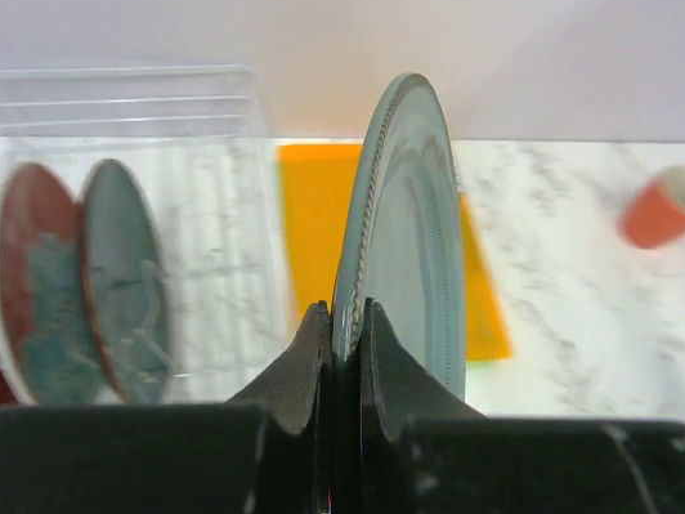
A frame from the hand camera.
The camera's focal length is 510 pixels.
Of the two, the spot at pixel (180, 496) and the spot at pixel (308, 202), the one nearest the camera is the spot at pixel (180, 496).
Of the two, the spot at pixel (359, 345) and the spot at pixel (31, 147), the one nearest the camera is the spot at pixel (359, 345).
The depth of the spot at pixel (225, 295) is fifty-six centimetres.
